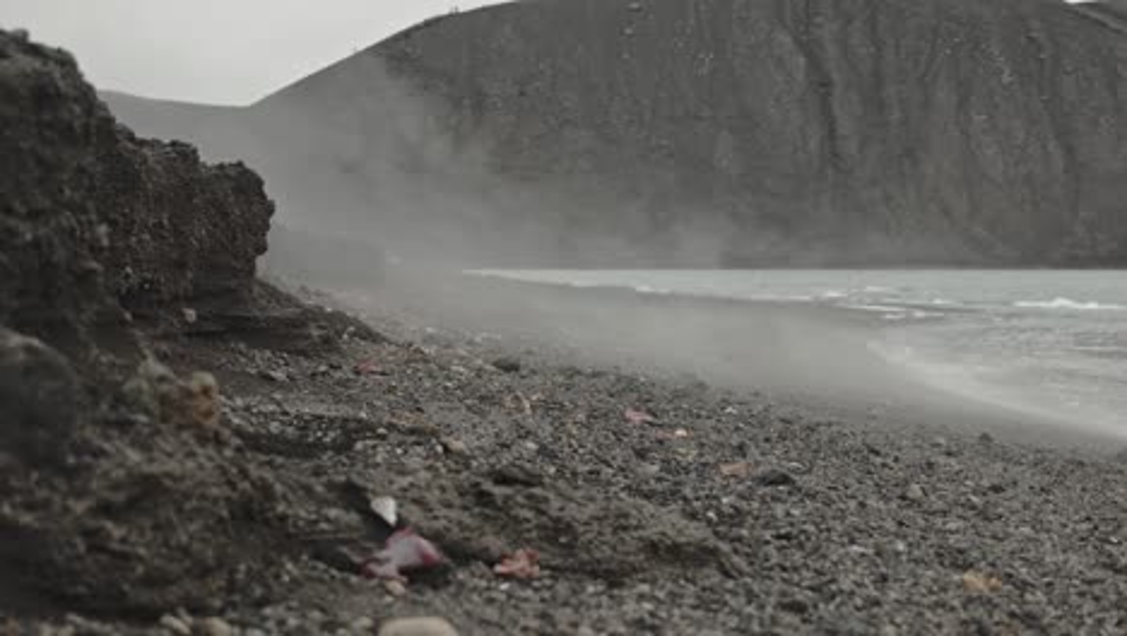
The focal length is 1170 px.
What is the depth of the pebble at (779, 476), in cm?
777.0
